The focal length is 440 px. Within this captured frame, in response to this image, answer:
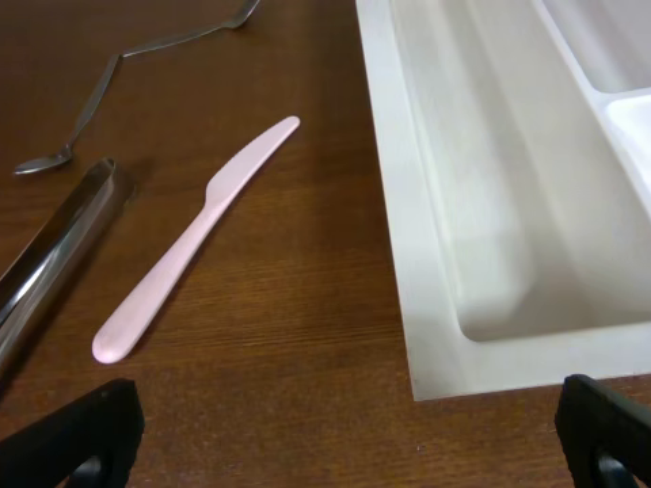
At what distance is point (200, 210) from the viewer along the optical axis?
10.26 inches

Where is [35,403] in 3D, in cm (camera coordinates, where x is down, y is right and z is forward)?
(7.6, -13.8, 21.8)

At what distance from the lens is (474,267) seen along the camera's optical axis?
20.3 cm

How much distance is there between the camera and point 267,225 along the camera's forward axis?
244mm

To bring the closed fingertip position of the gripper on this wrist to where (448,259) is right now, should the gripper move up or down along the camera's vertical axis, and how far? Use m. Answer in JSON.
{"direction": "up", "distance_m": 0.027}

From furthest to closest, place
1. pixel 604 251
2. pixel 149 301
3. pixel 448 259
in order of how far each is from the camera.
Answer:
1. pixel 149 301
2. pixel 448 259
3. pixel 604 251

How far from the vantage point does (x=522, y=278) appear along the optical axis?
0.640 ft

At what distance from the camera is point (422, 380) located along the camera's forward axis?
0.475 feet

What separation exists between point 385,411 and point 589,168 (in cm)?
13.7

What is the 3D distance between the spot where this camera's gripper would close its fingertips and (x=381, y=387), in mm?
97

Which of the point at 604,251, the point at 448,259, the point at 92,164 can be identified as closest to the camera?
the point at 604,251

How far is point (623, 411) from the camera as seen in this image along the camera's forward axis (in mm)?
72

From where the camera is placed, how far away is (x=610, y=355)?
13.6 cm

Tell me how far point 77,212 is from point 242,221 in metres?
0.093

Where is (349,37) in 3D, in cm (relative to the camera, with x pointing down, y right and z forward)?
(-15.0, 1.8, 31.8)

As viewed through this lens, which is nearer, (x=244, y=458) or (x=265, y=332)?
(x=244, y=458)

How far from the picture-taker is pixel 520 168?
22.6 centimetres

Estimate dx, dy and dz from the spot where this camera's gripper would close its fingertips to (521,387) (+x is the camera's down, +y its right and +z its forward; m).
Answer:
(0.012, 0.058, 0.042)

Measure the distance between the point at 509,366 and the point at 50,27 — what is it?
0.482 metres

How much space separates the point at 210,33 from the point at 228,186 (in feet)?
0.559

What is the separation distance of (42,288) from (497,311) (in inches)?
8.91

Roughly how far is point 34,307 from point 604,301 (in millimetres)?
271

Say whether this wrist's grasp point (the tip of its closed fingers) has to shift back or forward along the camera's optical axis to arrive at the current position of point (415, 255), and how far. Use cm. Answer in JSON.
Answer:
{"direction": "forward", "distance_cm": 7.0}

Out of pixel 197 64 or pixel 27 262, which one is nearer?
pixel 27 262

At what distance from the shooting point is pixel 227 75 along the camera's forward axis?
0.324 meters

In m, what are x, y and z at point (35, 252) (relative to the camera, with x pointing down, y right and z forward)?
(0.005, -0.153, 0.242)

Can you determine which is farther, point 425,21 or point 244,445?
point 425,21
